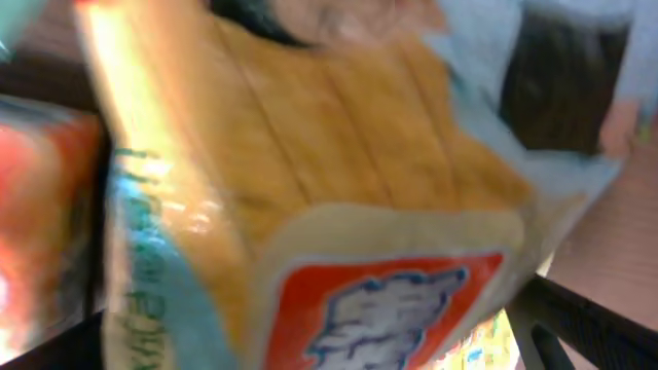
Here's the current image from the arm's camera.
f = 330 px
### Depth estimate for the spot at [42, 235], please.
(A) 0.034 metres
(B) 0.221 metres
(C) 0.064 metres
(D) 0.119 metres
C

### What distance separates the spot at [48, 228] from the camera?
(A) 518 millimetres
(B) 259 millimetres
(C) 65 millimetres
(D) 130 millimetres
C

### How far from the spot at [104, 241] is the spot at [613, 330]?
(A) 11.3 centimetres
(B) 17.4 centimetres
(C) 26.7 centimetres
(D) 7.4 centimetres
A

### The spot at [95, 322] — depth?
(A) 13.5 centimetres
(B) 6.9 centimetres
B

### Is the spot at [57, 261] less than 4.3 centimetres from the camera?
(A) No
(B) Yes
A

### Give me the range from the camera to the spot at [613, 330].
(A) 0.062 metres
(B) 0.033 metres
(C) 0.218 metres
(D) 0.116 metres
A

